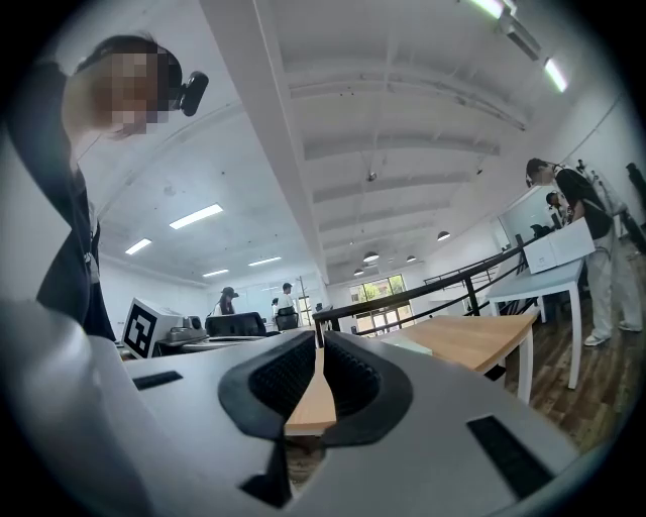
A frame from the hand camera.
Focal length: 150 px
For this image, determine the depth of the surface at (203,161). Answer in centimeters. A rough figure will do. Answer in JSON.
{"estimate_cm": 207}
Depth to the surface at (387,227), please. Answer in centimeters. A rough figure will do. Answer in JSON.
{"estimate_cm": 618}
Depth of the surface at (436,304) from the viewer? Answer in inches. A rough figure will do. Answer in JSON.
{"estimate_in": 277}
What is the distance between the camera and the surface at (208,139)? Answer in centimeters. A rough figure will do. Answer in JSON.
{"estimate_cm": 175}
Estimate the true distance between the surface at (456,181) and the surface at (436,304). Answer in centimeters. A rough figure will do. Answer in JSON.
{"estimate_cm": 637}
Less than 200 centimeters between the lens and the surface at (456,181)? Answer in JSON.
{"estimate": false}
